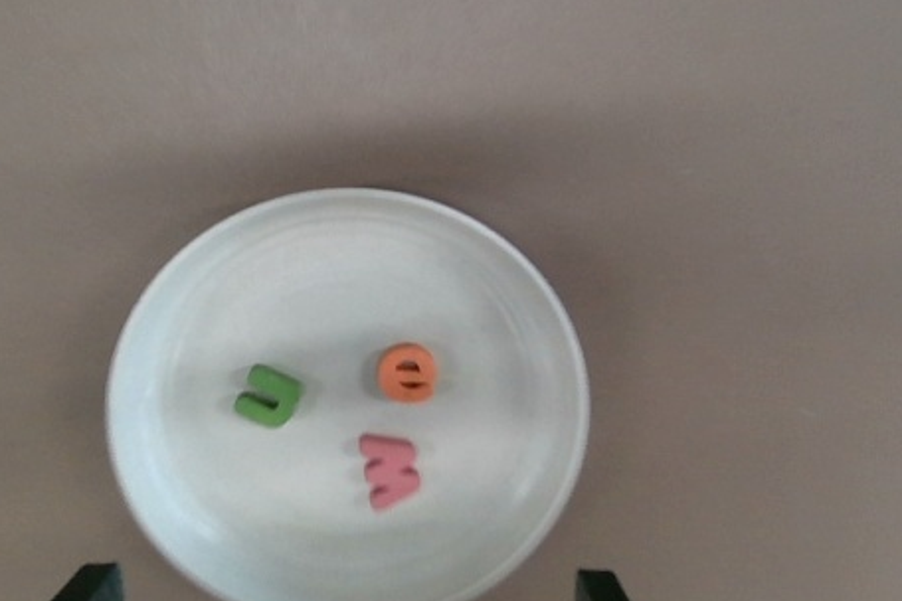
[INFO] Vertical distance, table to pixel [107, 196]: 0.0 centimetres.
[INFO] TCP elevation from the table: 17.4 centimetres.
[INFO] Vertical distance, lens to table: 31.6 centimetres.
